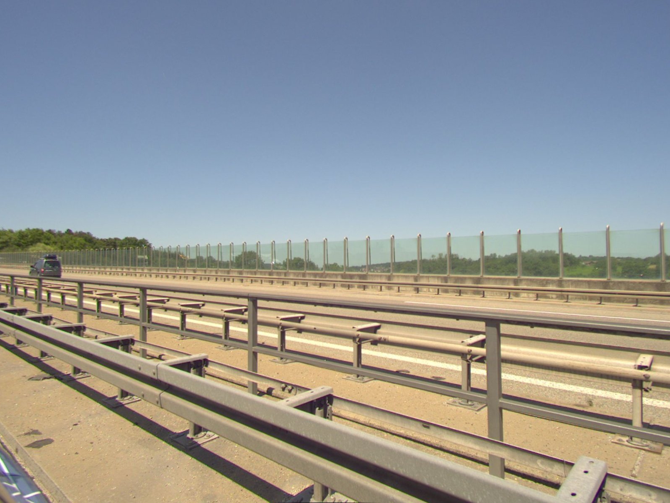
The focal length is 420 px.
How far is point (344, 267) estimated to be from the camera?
29.9 m

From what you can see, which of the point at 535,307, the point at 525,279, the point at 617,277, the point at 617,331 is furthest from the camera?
the point at 525,279

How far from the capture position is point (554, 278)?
21130mm

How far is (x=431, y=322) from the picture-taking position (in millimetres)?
11617

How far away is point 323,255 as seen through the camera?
3125cm

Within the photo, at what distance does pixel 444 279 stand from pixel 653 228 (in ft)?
33.2

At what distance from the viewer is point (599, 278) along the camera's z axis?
19.9 m

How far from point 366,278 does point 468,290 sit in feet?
25.8

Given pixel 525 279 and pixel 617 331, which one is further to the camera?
pixel 525 279

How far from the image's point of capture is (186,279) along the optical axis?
4236cm

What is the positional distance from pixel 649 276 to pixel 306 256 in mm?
21424

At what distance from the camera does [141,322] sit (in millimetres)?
9854

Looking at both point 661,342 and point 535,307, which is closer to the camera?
point 661,342

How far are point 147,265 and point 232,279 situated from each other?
20.0m

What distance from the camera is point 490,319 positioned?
42.1 feet

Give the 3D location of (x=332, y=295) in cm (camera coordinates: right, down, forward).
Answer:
(-18, 256, 2525)

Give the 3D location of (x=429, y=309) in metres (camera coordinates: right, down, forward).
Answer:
(3.59, 2.15, 15.94)

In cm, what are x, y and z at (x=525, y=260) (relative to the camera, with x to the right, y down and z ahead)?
(1000, 47, 2210)

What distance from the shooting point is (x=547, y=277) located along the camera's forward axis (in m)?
21.5

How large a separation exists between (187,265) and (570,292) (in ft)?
120

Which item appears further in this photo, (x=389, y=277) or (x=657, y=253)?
(x=389, y=277)

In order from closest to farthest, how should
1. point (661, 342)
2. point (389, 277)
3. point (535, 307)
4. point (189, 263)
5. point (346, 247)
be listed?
point (661, 342), point (535, 307), point (389, 277), point (346, 247), point (189, 263)

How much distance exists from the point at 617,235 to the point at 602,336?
12.5 m
